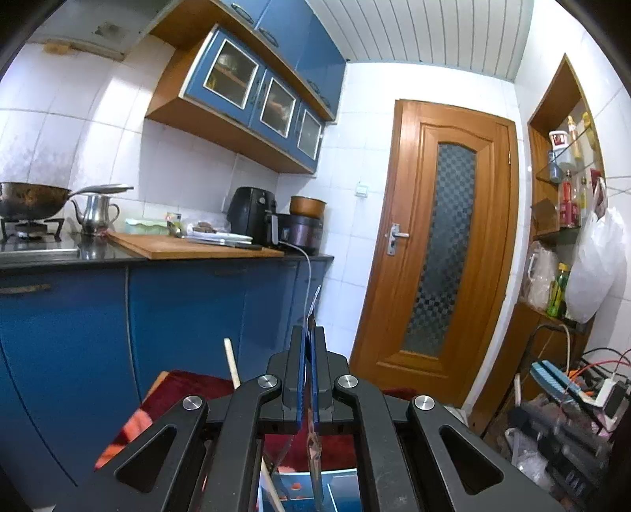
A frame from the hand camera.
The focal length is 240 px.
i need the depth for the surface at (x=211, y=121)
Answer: 82.9cm.
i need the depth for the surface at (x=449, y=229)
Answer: 121.7cm.
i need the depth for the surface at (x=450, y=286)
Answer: 123.6cm.
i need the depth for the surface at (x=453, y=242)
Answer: 121.4cm.
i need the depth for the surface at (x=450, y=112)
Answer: 112.1cm.
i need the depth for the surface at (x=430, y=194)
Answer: 122.5cm.
